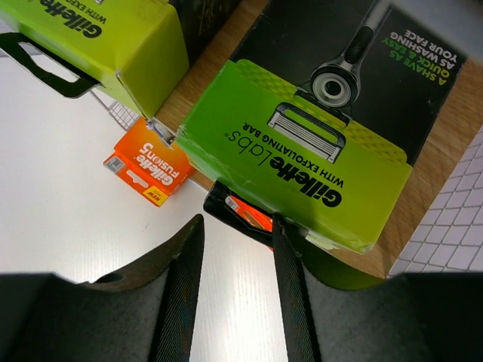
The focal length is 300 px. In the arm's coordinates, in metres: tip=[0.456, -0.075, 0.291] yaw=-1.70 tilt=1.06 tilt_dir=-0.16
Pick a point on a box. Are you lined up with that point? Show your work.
Box: pixel (312, 124)
Where the gripper would land, going straight down: (235, 223)
Offset right in the picture ≈ 0.036 m
Offset up in the picture ≈ 0.046 m
Picture right, in the arm's axes = (cos(yaw), sin(yaw)) = (cos(-1.70), sin(-1.70)) = (-0.129, -0.992)
Picture up, in the arm's axes = (-sin(yaw), cos(yaw)) = (0.992, -0.129)
Move = offset right × picture right + offset up × picture up = 0.036 × (-0.129, -0.992) + 0.046 × (0.992, -0.129) = (0.041, -0.042) m
Target = tip + move = (0.456, -0.075) + (0.041, -0.042) = (0.497, -0.117) m
Distance to move = √(0.041² + (-0.042)²) = 0.059 m
Lined up (within 0.02 m)? 0.059 ≥ 0.02, so no
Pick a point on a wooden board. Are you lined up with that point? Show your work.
Wooden board: pixel (460, 118)
Where the gripper would land, going straight down: (235, 223)
Offset right in the picture ≈ 0.148 m
Offset up in the picture ≈ 0.069 m
Picture right, in the arm's axes = (cos(yaw), sin(yaw)) = (cos(-1.70), sin(-1.70)) = (-0.129, -0.992)
Picture up, in the arm's axes = (-sin(yaw), cos(yaw)) = (0.992, -0.129)
Move = offset right × picture right + offset up × picture up = 0.148 × (-0.129, -0.992) + 0.069 × (0.992, -0.129) = (0.049, -0.156) m
Target = tip + move = (0.456, -0.075) + (0.049, -0.156) = (0.505, -0.231) m
Distance to move = √(0.049² + (-0.156)²) = 0.164 m
Lined up (within 0.02 m)? 0.164 ≥ 0.02, so no
